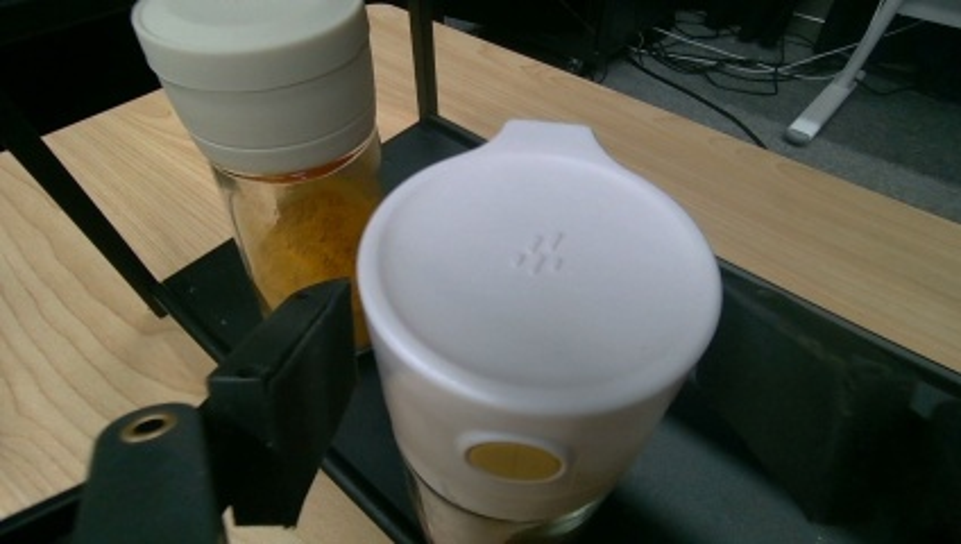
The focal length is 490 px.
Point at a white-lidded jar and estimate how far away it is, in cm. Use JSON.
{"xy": [261, 64], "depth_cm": 11.3}
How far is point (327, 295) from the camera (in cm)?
8.5
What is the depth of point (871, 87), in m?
1.63
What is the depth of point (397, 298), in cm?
7.4
